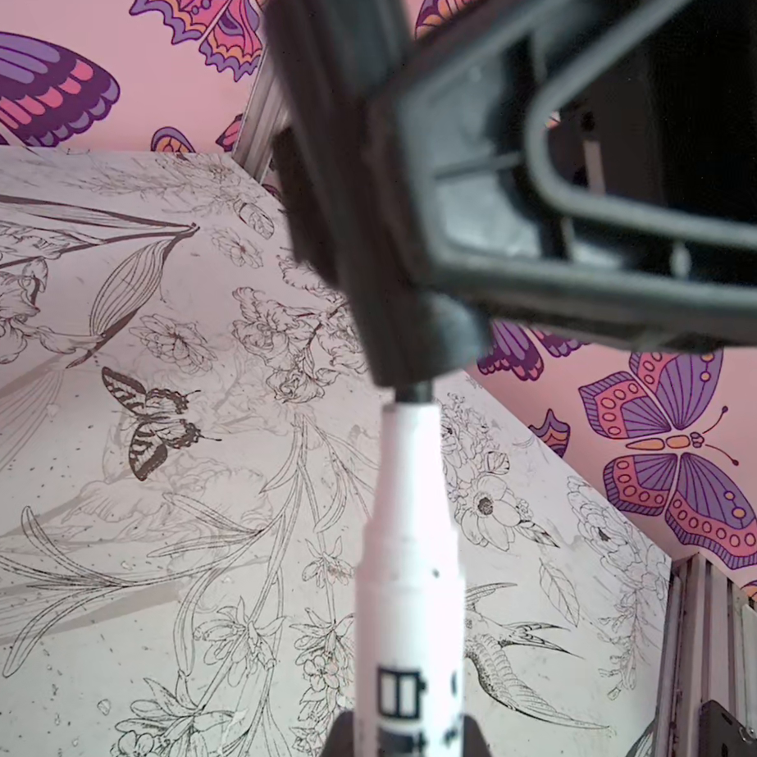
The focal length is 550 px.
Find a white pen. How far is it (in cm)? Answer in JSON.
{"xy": [409, 575], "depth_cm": 6.3}
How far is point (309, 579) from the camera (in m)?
0.354
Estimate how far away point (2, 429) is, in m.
0.314
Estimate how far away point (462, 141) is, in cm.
4.9
